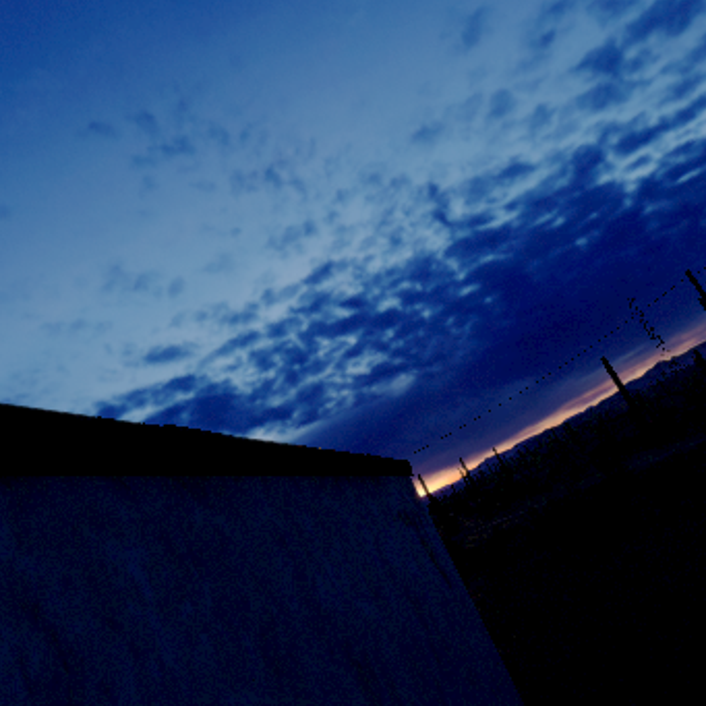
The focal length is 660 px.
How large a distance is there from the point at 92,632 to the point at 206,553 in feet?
3.60

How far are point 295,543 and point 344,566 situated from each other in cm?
96

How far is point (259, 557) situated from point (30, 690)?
2.12 metres

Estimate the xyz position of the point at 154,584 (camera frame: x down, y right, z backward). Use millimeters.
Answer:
(1060, -898, -2984)

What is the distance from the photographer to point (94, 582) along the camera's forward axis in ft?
8.59

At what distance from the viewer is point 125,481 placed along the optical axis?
3.18 meters

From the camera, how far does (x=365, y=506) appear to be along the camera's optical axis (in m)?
7.35

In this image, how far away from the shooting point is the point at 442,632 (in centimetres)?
769

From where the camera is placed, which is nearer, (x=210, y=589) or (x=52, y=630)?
(x=52, y=630)

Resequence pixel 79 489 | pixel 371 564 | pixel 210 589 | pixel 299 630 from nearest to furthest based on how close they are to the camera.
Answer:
pixel 79 489, pixel 210 589, pixel 299 630, pixel 371 564

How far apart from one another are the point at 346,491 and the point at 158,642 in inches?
165

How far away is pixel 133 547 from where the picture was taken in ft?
9.77

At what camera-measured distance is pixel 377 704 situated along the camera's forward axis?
476 cm

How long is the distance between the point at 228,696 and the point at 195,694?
0.90 feet

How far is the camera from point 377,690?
16.1 ft

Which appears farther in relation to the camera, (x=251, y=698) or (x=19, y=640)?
(x=251, y=698)

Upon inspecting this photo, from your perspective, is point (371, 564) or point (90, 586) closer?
point (90, 586)

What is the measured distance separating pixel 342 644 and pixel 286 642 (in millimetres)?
919

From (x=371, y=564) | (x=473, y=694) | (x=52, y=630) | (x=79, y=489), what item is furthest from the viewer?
(x=473, y=694)

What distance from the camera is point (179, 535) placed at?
340 cm

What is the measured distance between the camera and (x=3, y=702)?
199cm

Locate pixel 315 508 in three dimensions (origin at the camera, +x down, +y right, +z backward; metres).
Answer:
(1.36, -0.33, -5.69)

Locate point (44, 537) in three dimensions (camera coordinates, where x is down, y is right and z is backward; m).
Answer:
(0.71, -1.16, -2.49)
